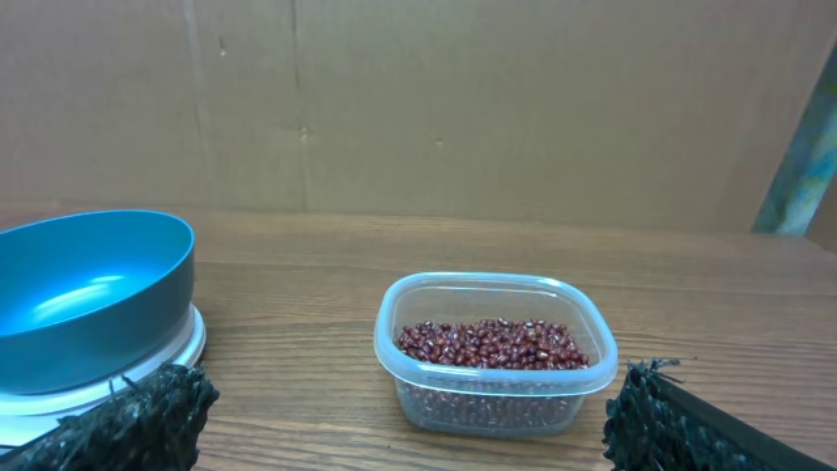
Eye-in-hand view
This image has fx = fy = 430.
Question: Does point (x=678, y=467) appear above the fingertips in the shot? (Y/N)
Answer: N

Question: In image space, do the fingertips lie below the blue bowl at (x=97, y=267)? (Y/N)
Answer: Y

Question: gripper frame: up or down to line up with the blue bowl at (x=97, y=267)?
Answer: down

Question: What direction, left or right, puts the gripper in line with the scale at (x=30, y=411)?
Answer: left

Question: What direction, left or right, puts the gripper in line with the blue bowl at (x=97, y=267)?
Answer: left

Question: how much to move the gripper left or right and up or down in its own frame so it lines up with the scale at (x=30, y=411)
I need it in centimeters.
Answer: left 23.6, down 13.5

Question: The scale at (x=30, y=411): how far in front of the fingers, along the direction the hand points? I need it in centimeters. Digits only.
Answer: 11.6

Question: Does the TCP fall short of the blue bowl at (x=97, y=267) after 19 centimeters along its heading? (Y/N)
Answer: Y

